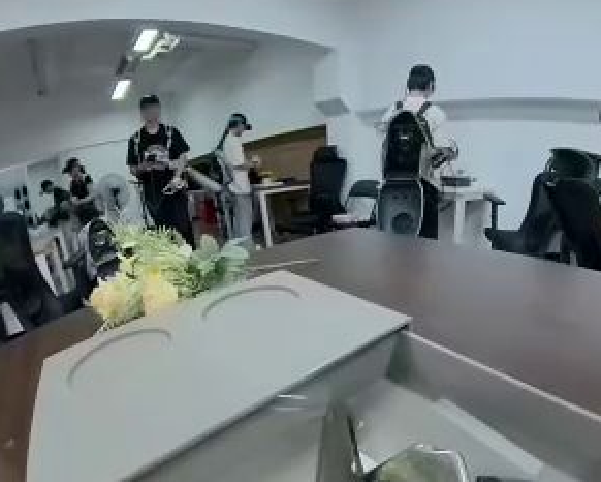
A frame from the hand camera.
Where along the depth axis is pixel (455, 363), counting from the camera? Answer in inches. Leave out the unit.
6.3
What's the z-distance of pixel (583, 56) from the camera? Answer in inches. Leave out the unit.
57.6
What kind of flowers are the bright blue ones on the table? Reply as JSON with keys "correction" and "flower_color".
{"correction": "the flowers on the table are not blue", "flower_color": "pale yellow"}
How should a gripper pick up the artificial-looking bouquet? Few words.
Gently, by the stems
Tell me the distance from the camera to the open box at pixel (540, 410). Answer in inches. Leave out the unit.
4.4
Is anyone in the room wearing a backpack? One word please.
Yes
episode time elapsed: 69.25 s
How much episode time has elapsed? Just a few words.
69.25 s
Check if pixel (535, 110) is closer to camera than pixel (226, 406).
no
